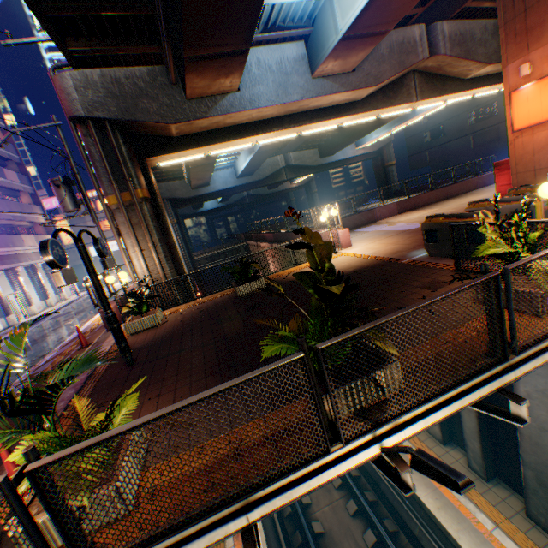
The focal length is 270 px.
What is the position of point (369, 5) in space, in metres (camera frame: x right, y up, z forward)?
(2.85, 8.02, 8.19)

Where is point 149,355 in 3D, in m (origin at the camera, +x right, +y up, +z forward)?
(-3.18, -2.09, 7.00)

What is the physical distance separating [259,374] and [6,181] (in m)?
34.0

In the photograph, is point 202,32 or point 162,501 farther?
point 202,32

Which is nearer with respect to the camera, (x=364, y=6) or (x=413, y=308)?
(x=413, y=308)

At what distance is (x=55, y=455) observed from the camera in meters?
2.15

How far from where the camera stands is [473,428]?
7586 millimetres

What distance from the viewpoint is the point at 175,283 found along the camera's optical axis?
1141 centimetres

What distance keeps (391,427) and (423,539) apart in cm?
787

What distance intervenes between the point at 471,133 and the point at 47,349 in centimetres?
4991

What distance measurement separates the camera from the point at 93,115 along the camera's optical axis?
32.3ft

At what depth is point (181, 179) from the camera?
1222 inches

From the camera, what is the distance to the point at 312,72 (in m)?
11.6

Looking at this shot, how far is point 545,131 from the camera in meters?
11.1

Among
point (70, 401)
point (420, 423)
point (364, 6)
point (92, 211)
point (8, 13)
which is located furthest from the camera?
point (8, 13)

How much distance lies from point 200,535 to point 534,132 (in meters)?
16.8

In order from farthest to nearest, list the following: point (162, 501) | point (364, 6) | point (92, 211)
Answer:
point (92, 211), point (364, 6), point (162, 501)

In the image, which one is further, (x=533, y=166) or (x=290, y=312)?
(x=533, y=166)

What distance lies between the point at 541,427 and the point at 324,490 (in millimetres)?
7383

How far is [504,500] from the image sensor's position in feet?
23.9

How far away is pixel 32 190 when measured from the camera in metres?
28.5

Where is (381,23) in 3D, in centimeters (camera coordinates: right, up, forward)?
(364, 849, 929)

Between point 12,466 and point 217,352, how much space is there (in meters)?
3.44
